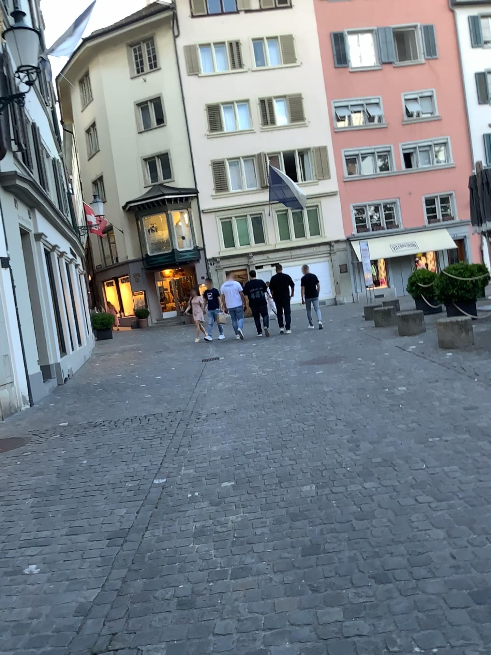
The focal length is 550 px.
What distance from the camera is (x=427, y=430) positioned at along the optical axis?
411 cm

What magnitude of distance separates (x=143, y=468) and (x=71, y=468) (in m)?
0.65

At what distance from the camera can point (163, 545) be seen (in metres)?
2.89

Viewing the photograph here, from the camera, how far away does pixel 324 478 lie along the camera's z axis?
3.45 m

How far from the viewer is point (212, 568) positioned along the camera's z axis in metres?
2.56

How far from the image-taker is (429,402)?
4.79 meters

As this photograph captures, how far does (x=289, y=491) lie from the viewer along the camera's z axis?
11.0 feet

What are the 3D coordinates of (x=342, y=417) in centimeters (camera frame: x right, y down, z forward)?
(86, 85, 478)

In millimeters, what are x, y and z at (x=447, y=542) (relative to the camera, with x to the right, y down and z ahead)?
(915, 1000, 2457)

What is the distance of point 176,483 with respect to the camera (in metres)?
3.81

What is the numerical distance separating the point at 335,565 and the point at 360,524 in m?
0.40

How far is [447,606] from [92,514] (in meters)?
2.25

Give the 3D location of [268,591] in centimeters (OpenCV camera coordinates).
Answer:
(10, 114, 229)

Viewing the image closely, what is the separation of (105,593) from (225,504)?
0.97 m

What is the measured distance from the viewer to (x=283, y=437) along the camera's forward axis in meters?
4.49

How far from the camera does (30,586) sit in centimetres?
263
